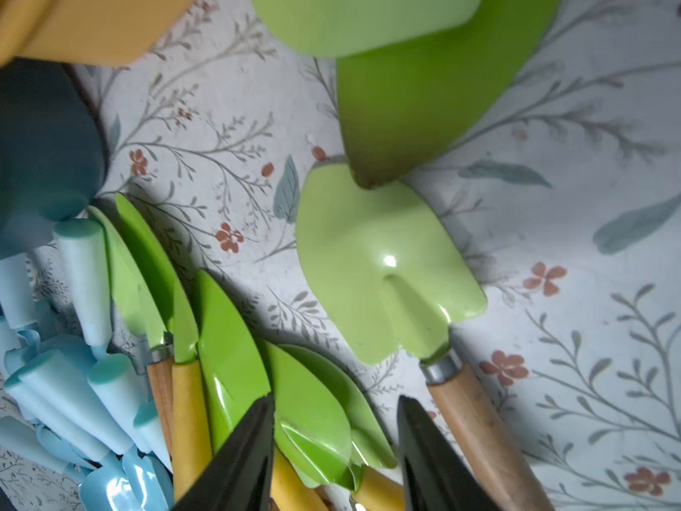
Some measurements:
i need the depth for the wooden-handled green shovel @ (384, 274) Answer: 146mm
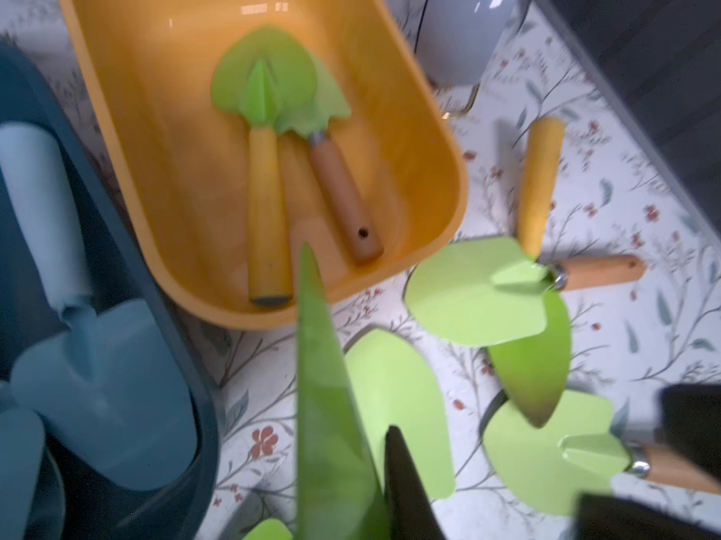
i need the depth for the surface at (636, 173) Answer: 283mm
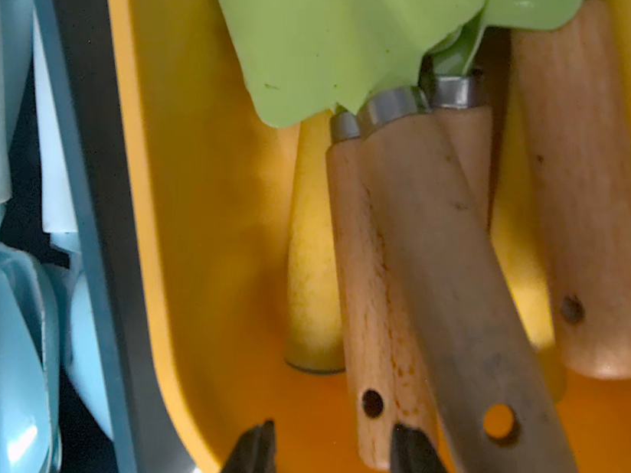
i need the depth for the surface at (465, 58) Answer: 122mm
